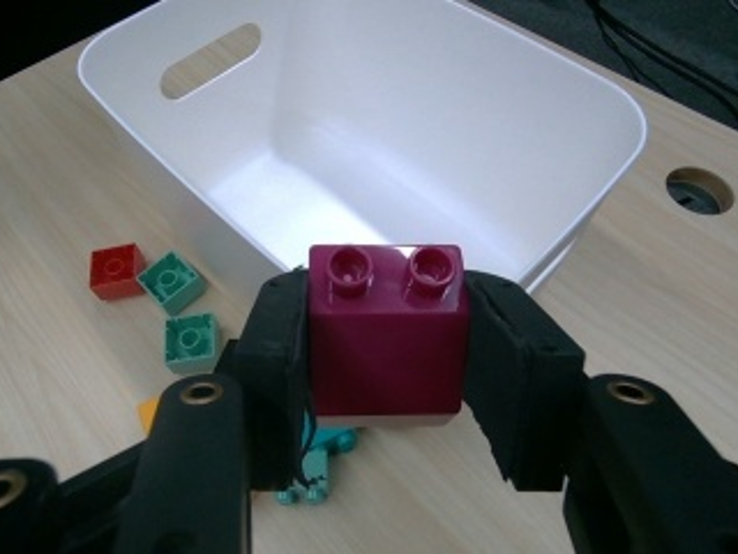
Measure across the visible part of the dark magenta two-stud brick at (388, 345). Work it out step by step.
True span ~ 3.5 cm
Opposite edges: (388, 245), (388, 421)
Span in the image = 421 - 245 = 176 px
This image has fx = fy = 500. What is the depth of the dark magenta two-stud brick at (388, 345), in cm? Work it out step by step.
Depth = focal length * true span / span in the image = 500 * 3.5 / 176 = 9.9 cm
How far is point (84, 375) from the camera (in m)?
0.33
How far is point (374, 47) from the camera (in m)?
0.34
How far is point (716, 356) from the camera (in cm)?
32.1
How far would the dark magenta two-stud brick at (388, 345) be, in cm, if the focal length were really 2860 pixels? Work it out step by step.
Depth = focal length * true span / span in the image = 2860 * 3.5 / 176 = 56.9 cm
